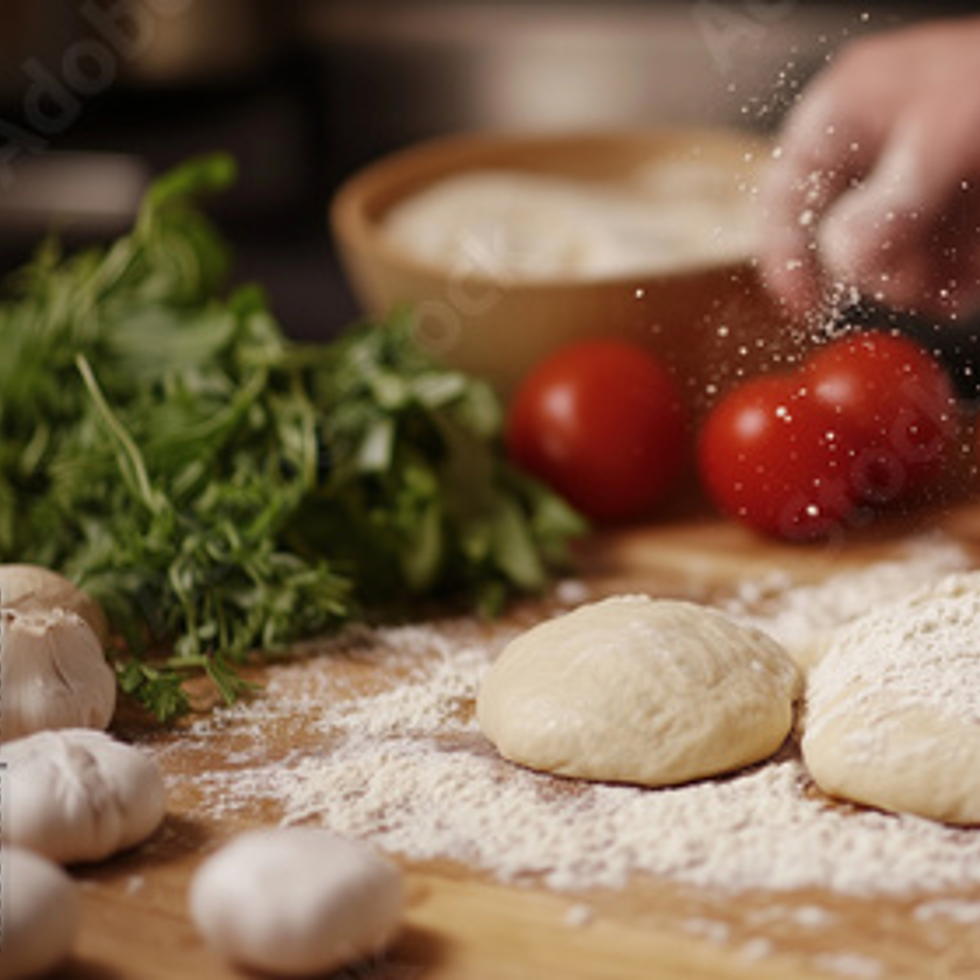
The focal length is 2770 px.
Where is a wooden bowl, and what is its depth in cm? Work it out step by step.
Position in the image: (565, 313)
Endpoints: (334, 229), (796, 323)
Size in the image = sqrt((796 - 334)^2 + (323 - 229)^2) = 471 px
Physical size ≈ 19.2 cm
Depth = focal length * physical size / size in the image = 2770 * 19.2 / 471 = 112.9 cm
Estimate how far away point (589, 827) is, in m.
0.855
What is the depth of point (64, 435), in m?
1.054
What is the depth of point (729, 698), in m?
0.891
